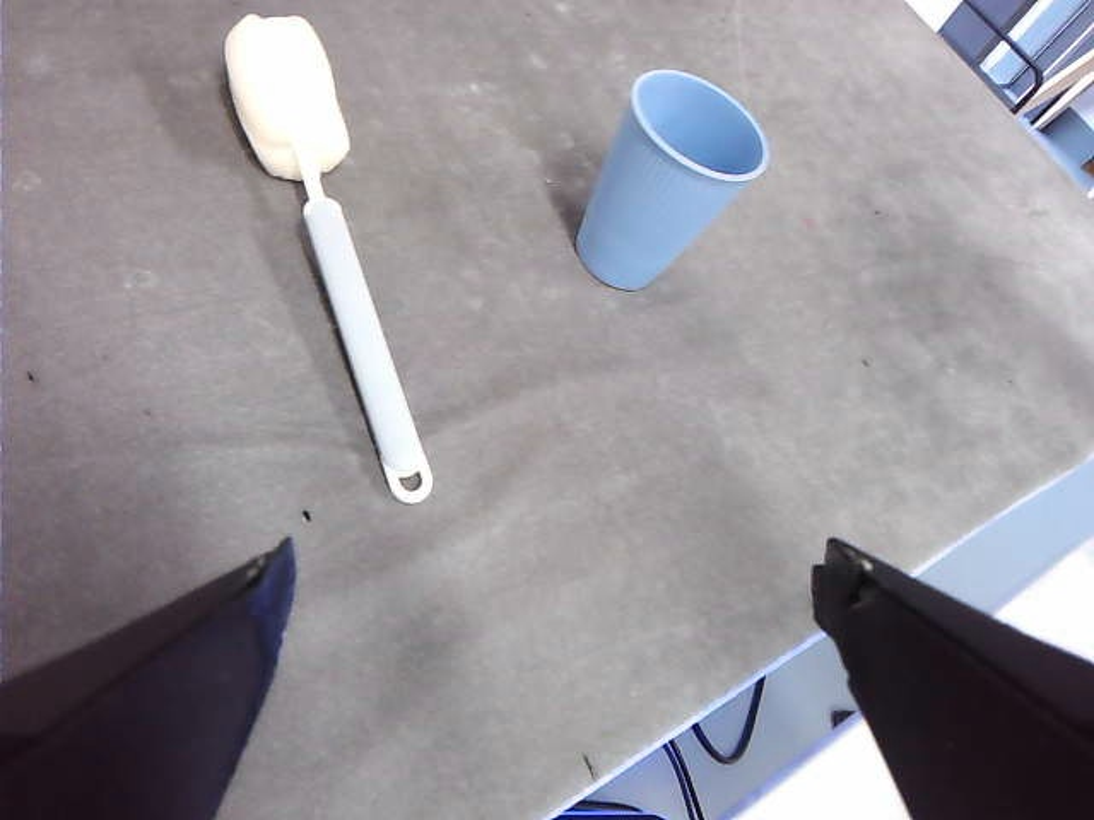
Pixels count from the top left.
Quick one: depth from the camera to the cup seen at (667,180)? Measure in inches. 15.8 inches
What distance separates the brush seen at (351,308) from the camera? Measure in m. 0.369 meters
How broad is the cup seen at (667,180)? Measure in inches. 2.7 inches
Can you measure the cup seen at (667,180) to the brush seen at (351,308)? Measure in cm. 17.3 centimeters
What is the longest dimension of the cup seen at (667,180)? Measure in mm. 123 millimeters
